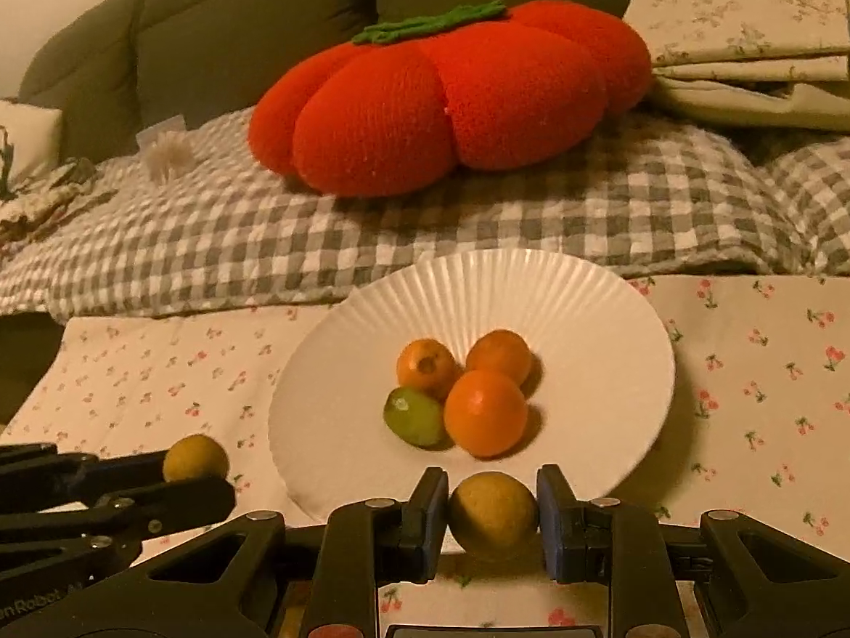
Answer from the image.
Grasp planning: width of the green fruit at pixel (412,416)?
3.5 cm
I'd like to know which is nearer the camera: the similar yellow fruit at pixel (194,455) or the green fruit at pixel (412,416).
The similar yellow fruit
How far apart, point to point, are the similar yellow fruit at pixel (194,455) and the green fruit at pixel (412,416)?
12.1 cm
